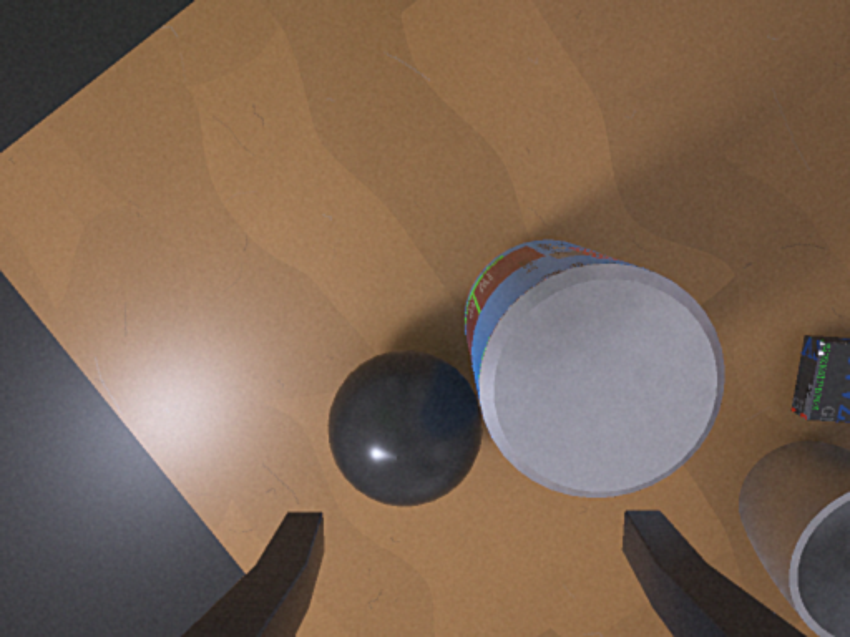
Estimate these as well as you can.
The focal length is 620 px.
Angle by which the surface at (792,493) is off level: 85°
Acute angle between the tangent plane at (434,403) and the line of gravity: 46°
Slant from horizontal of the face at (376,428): 25°
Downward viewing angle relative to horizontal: 79°
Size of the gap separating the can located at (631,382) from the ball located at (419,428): 0.6 centimeters
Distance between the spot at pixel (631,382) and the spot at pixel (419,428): 8.6 centimeters
